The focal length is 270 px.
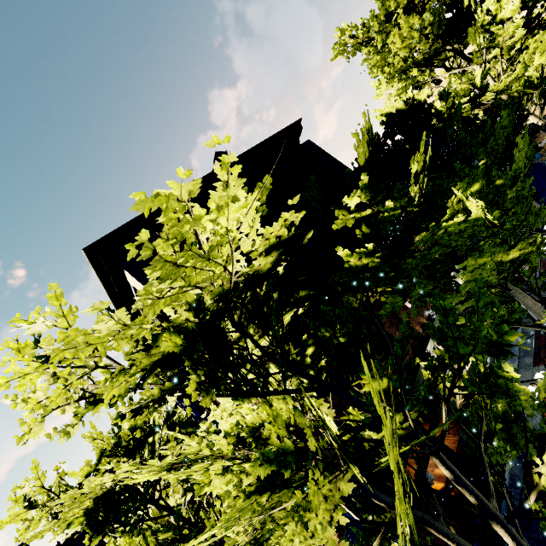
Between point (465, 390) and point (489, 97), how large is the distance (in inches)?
706

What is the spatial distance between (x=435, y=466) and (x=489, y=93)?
59.2 ft

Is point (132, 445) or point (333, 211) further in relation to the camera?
point (132, 445)

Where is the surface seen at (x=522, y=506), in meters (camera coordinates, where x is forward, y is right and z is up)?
(3.72, 3.40, -3.18)

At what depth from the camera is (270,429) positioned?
9.84ft

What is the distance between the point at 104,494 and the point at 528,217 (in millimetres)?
13114

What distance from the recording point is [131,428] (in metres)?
7.90

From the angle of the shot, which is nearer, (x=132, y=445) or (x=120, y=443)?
(x=120, y=443)

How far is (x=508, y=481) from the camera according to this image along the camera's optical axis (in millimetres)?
8266

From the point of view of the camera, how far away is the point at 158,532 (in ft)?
22.0

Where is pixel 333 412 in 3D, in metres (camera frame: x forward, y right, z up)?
(4.50, 0.99, -2.30)

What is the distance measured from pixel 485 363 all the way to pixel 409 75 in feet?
57.2

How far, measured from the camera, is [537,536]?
6922mm

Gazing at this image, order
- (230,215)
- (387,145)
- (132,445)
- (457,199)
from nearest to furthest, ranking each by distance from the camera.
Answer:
(230,215) < (457,199) < (132,445) < (387,145)

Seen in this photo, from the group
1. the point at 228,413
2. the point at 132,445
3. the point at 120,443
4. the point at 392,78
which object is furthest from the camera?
the point at 392,78

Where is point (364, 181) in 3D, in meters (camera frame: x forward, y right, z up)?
(6.37, 2.14, 2.14)

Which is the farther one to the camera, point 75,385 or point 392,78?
point 392,78

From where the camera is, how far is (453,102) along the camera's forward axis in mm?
9805

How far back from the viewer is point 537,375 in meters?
5.58

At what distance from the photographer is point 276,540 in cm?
393

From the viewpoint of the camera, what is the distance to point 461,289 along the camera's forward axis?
693 cm

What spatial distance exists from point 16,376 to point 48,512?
8293 millimetres

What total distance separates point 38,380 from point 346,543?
5.00 metres
